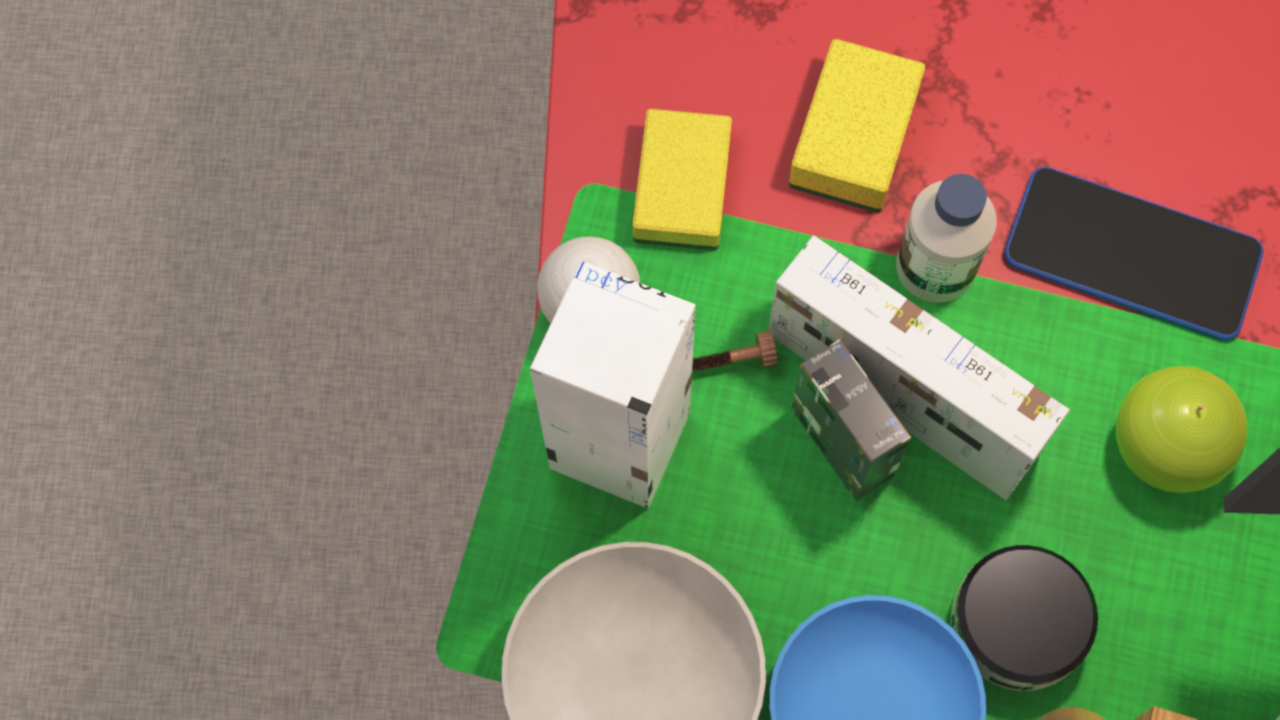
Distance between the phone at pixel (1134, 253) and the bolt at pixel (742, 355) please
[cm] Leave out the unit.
27.2
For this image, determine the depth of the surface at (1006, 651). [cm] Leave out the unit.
107.6
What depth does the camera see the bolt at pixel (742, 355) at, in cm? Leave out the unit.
116.2
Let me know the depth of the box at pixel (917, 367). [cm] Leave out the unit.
107.9
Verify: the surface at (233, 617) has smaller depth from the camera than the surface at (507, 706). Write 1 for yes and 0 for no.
0
